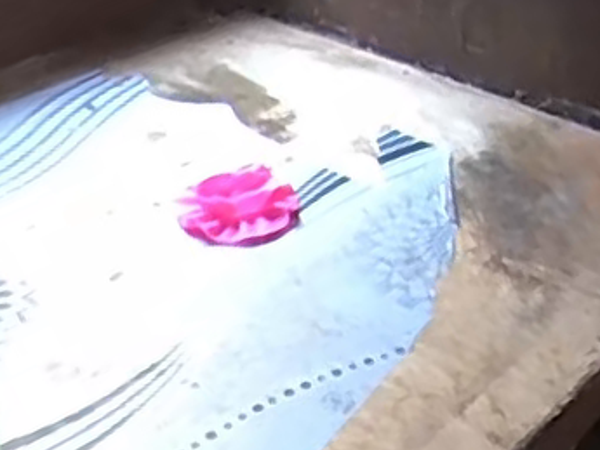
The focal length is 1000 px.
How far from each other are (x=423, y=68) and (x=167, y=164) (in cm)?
24.5

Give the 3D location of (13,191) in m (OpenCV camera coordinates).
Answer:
(-0.180, -0.020, 0.678)

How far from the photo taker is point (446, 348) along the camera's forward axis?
1.731 ft

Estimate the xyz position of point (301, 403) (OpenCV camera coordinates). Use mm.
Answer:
(1, 89, 501)

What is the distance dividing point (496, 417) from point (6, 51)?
57.6 centimetres

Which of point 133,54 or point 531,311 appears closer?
point 531,311

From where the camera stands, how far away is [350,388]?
0.507 m

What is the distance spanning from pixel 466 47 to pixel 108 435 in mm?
463

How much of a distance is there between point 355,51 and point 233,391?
428 mm

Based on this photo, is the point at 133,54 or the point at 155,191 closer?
the point at 155,191

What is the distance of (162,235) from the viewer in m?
0.628

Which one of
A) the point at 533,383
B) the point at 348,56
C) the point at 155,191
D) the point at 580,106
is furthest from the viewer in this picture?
the point at 348,56

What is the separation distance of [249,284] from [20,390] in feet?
0.454

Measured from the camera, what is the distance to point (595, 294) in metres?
0.565

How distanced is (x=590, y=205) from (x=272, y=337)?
239 mm

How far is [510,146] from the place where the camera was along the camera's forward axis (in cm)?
72.2

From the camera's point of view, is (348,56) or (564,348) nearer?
(564,348)

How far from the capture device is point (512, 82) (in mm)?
796

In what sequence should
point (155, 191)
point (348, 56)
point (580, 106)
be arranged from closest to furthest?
point (155, 191)
point (580, 106)
point (348, 56)

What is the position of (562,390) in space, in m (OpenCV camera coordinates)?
(0.135, 0.085, 0.499)

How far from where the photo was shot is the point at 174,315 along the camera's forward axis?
21.89 inches

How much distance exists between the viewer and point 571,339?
53.1 cm

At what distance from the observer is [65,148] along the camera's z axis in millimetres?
726
